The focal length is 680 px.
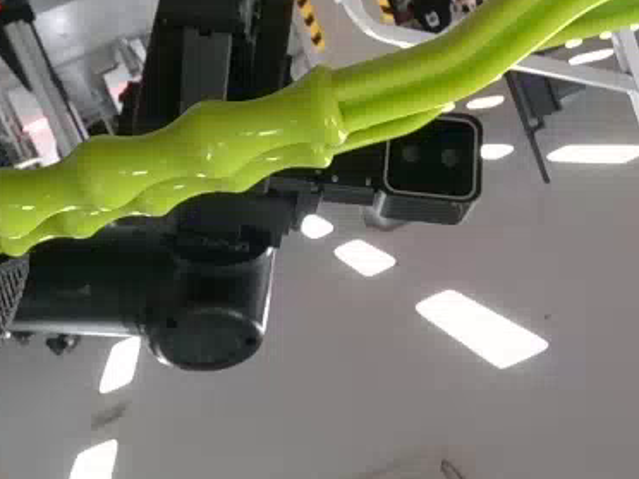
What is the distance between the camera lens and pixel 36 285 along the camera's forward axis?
39.2 centimetres

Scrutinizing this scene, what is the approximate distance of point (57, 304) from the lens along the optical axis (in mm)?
397

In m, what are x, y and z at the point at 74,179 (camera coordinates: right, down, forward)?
(-0.047, -0.011, 0.125)

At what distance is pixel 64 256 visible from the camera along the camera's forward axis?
39.6 cm

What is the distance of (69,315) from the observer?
0.401 meters

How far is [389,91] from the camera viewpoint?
0.122 m

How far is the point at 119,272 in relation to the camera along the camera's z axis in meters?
0.395

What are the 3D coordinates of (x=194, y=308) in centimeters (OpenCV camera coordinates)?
(-7.1, 3.9, 37.8)

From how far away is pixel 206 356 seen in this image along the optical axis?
0.396 metres

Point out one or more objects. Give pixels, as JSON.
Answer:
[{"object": "green handle", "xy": [258, 148]}]

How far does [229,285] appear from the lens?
0.379m
